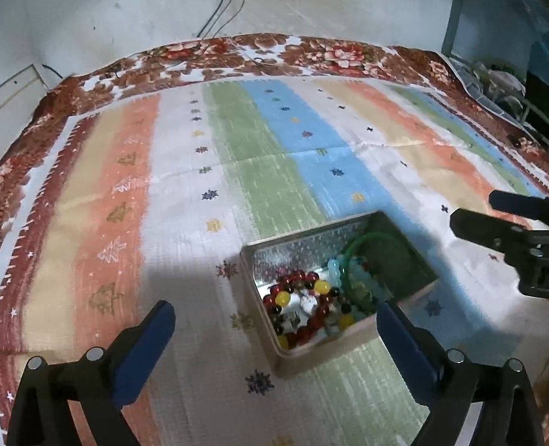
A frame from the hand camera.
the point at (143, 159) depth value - 0.38 meters.
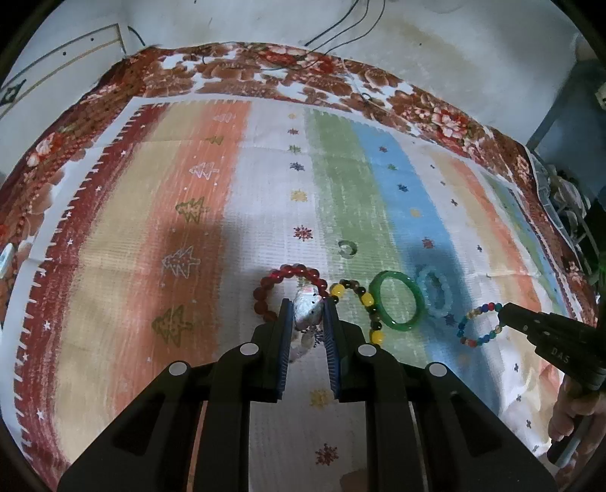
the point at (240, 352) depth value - 0.07 meters.
